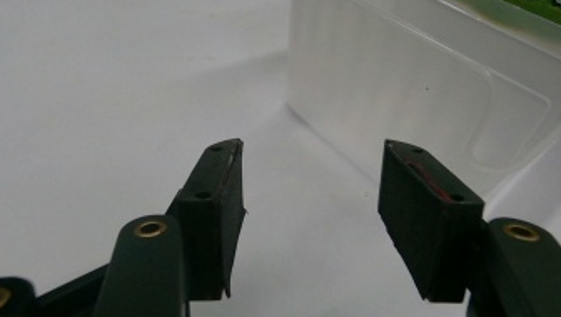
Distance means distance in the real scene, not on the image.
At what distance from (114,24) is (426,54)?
0.817 ft

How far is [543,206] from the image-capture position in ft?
0.688

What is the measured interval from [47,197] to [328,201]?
0.138m

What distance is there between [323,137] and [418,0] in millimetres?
148

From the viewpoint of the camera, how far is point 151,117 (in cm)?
21.8

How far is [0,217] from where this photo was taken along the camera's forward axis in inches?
6.35

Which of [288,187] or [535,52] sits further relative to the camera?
[535,52]

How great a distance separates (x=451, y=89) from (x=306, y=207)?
0.088m

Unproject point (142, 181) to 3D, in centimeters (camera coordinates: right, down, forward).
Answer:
(-7.1, 1.1, 18.5)

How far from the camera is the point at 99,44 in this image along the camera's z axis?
26.4 cm

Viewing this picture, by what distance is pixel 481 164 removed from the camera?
14.7 cm

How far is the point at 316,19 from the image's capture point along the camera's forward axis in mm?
179

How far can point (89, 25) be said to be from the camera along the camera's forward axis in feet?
0.918

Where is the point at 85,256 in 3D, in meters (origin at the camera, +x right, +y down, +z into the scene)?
(-0.083, 0.042, 0.154)

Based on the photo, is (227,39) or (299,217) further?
(227,39)

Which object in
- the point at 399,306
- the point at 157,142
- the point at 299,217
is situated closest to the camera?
the point at 399,306

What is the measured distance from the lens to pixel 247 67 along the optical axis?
26.7 cm

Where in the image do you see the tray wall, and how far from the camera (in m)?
[391, 82], 0.160 m
